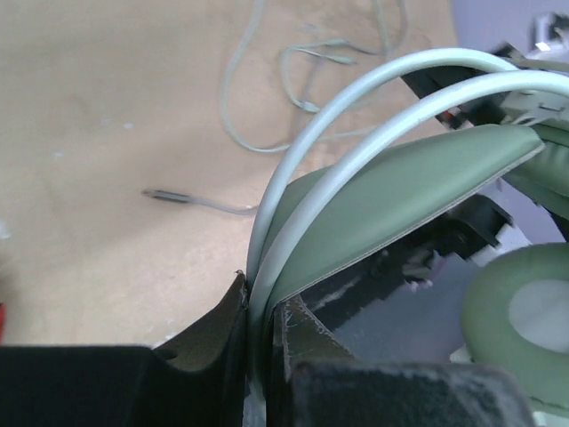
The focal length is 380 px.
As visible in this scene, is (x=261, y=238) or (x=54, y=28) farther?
(x=54, y=28)

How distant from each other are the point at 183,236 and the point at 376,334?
14.17 inches

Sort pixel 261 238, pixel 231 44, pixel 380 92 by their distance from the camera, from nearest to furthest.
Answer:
pixel 261 238 → pixel 231 44 → pixel 380 92

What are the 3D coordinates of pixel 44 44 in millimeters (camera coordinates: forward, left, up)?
(354, 221, 156)

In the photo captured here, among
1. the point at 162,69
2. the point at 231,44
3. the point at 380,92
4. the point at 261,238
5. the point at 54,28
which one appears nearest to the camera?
the point at 261,238

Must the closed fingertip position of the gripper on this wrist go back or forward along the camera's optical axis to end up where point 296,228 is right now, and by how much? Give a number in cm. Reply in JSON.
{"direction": "back", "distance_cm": 3.2}

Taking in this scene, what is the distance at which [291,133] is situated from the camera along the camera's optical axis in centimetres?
51.2

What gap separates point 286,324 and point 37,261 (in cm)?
34.8

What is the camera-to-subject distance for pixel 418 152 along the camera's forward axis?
0.134m

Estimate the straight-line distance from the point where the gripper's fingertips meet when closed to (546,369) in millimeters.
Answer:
141

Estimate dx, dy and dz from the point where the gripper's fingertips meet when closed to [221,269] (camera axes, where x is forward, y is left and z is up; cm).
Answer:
(31.6, 7.0, -4.1)

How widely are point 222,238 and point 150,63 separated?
8.22 inches

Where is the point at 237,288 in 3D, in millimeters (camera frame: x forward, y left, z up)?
(128, 16, -25)

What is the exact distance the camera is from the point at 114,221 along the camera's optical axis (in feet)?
1.291

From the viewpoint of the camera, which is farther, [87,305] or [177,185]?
[177,185]

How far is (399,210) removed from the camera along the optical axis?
0.386 ft

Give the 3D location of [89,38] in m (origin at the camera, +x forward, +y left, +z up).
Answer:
(0.374, 0.190, 0.170)

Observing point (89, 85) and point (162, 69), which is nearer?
point (89, 85)

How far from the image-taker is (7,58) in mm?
339

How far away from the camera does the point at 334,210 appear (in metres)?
0.123

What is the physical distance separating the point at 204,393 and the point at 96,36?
423mm

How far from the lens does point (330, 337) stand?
0.299 feet

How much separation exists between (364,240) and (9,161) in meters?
0.357

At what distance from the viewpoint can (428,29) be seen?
665 mm

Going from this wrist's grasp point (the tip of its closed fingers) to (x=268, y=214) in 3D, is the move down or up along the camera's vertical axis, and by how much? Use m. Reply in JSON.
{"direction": "up", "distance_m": 0.026}

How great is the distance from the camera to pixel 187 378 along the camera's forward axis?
0.140 ft

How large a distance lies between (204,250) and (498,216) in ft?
1.332
